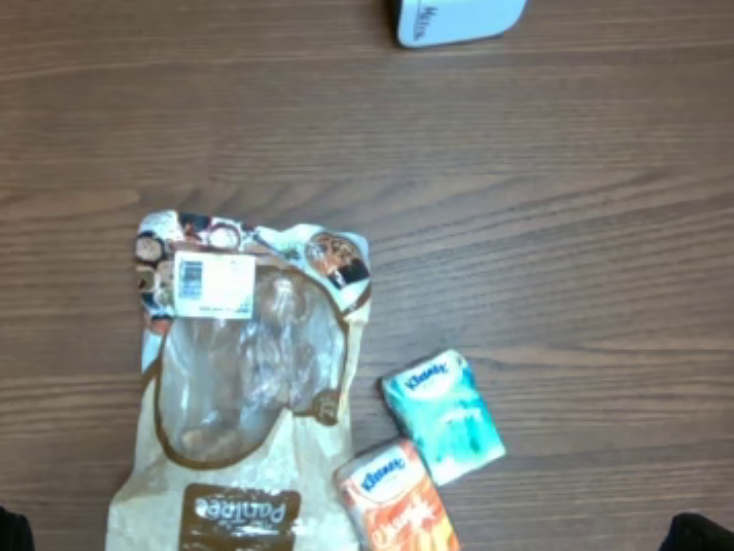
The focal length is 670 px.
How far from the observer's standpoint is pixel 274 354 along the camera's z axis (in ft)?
1.354

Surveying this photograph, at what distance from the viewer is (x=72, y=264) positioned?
1.416 feet

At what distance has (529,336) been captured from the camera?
0.457 meters

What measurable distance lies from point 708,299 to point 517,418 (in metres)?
0.164

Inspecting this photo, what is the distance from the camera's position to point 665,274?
476 mm

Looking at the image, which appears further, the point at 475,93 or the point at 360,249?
the point at 475,93

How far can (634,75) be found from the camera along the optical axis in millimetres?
502

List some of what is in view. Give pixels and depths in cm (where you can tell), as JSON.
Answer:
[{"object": "teal tissue pack", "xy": [443, 416], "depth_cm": 41.1}, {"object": "brown-and-clear bag", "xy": [237, 426]}]

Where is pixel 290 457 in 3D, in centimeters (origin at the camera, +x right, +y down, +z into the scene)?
(-4.6, 11.0, 39.6)

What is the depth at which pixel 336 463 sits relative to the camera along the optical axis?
0.411m

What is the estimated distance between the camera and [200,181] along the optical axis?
45.1cm

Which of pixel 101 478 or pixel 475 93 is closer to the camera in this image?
pixel 101 478

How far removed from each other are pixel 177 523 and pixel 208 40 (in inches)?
12.71

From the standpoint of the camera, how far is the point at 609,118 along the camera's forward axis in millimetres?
493

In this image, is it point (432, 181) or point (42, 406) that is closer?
point (42, 406)

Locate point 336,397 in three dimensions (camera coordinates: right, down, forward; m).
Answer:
(-0.020, 0.078, 0.422)

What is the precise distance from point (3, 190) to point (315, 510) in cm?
29.2

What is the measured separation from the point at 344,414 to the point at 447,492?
3.37 inches
